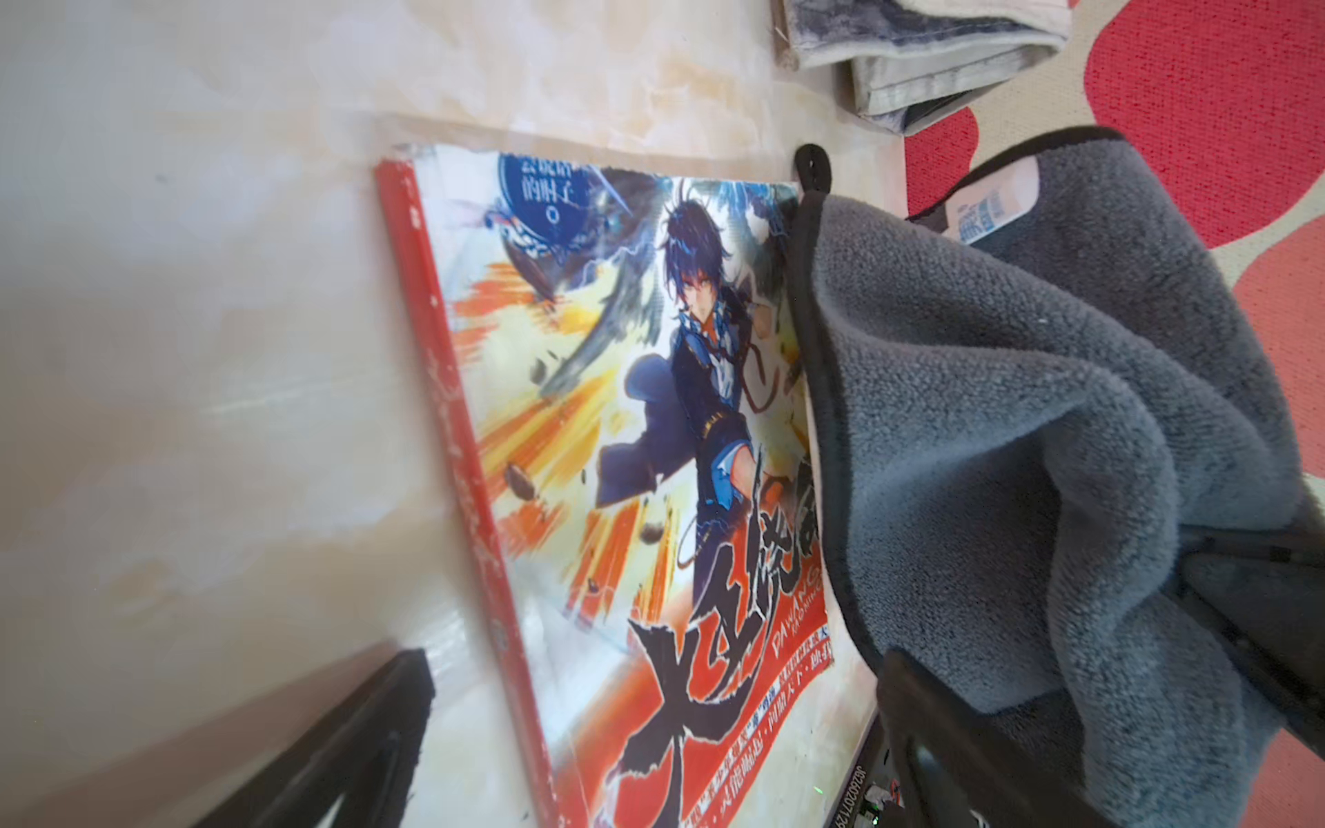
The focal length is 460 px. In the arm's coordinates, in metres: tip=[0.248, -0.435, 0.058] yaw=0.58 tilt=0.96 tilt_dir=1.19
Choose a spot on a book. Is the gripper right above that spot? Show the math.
Book: at (600, 314)
Going straight down, the gripper lands at: (560, 625)
Offset right in the image: about 0.012 m
Offset up in the image: about 0.075 m
Image right, in the arm's axes = (cos(yaw), sin(yaw)) = (cos(0.58), sin(0.58)) = (0.836, 0.548)
Image up, in the arm's axes = (-sin(yaw), cos(yaw)) = (-0.548, 0.836)
Move = offset right * image right + offset up * image up = 0.012 * (0.836, 0.548) + 0.075 * (-0.548, 0.836) = (-0.031, 0.069) m
Target = tip + move = (0.248, -0.435) + (-0.031, 0.069) = (0.217, -0.366) m
Length of the move = sqrt((-0.031)^2 + 0.069^2) = 0.076 m
Lined up (within 0.02 m)? 0.076 >= 0.02, so no
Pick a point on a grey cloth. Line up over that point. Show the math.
Grey cloth: at (1051, 409)
Going straight down, the gripper lands at: (560, 625)
Offset right in the image: about 0.094 m
Offset up in the image: about 0.050 m
Image right, in the arm's axes = (cos(yaw), sin(yaw)) = (cos(0.58), sin(0.58)) = (0.836, 0.548)
Image up, in the arm's axes = (-sin(yaw), cos(yaw)) = (-0.548, 0.836)
Move = offset right * image right + offset up * image up = 0.094 * (0.836, 0.548) + 0.050 * (-0.548, 0.836) = (0.051, 0.093) m
Target = tip + move = (0.248, -0.435) + (0.051, 0.093) = (0.299, -0.342) m
Length of the move = sqrt(0.051^2 + 0.093^2) = 0.106 m
Lined up to begin with (within 0.02 m)? 0.106 >= 0.02, so no
